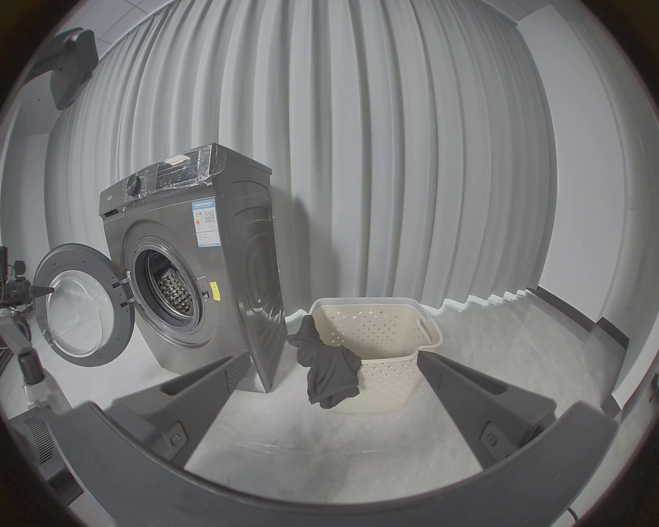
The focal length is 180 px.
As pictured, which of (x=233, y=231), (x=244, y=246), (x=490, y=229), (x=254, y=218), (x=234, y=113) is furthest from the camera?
(x=490, y=229)

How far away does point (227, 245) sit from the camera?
39.5 centimetres

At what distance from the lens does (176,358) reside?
541 millimetres

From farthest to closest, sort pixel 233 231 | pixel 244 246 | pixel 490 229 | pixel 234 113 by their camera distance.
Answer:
pixel 490 229
pixel 234 113
pixel 244 246
pixel 233 231

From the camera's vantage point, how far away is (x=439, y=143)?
2.594 ft

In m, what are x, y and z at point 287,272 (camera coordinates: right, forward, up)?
(-0.245, 1.007, -0.055)

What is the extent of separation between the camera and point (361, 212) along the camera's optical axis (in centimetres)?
88.0

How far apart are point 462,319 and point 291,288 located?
1136 mm

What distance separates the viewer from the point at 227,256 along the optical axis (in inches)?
15.72

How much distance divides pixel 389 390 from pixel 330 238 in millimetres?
773

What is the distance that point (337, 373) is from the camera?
0.379 meters

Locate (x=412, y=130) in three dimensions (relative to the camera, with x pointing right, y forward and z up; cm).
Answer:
(44.0, 76.3, 71.2)

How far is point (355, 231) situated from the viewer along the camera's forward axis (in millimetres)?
927

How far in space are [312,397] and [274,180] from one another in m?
0.899

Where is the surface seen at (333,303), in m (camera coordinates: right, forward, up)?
(0.011, 0.648, -0.151)

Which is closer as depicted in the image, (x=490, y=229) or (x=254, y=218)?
(x=254, y=218)

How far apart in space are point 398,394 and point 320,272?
0.705 meters

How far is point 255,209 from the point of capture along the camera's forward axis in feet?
1.841

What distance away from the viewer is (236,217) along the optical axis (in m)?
0.432

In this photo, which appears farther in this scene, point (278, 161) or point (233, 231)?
point (278, 161)

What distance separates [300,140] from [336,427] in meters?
1.233

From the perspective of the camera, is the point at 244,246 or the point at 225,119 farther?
the point at 225,119

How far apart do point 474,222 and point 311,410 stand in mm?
1321
